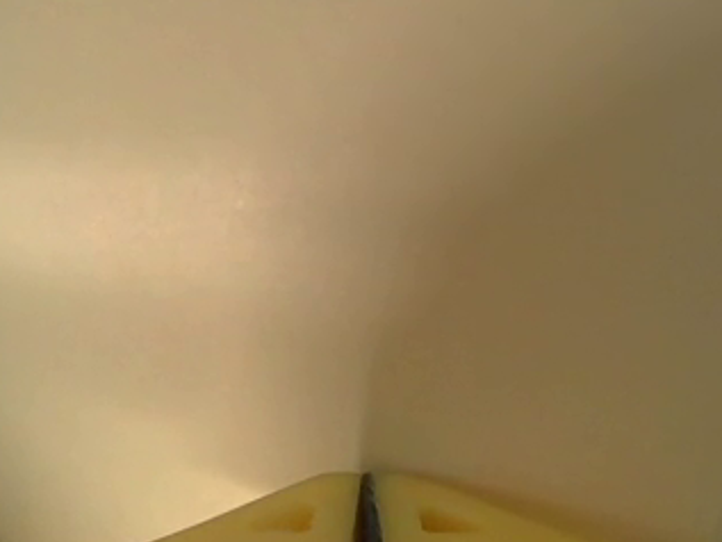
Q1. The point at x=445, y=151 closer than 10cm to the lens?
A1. Yes

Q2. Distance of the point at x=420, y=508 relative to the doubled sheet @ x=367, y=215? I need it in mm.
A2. Approximately 27mm.

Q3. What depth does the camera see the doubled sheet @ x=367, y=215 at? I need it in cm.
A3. Roughly 8.4cm from the viewpoint.

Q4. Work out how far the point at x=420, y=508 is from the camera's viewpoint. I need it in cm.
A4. 8.3cm, roughly.

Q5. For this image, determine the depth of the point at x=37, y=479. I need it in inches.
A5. I'd say 5.0in.

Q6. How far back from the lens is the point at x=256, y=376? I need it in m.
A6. About 0.098m.

